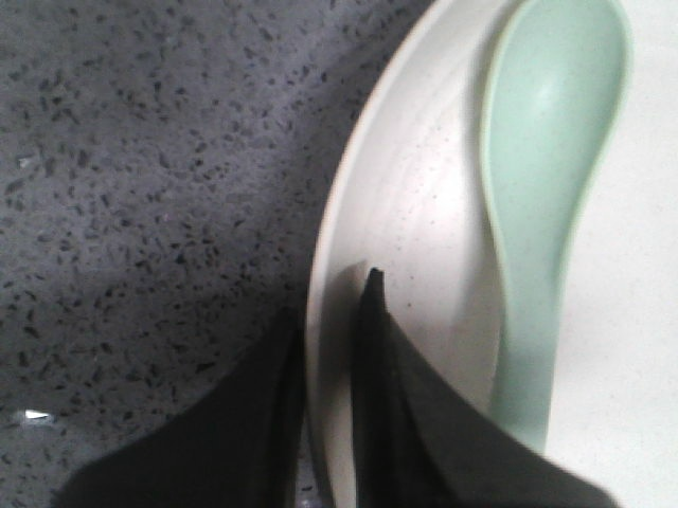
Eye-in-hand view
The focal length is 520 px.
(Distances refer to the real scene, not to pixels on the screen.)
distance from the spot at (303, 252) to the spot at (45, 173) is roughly 6.4 cm
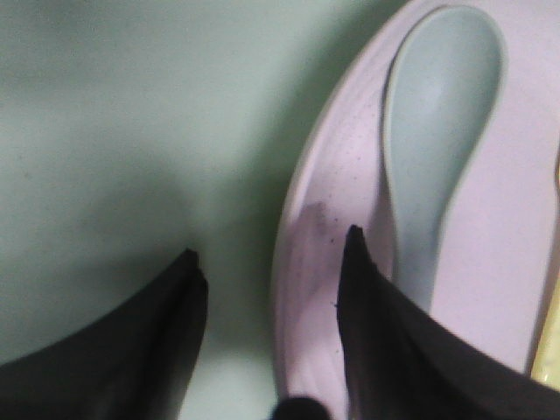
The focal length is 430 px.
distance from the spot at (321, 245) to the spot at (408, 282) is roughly 4.4 cm
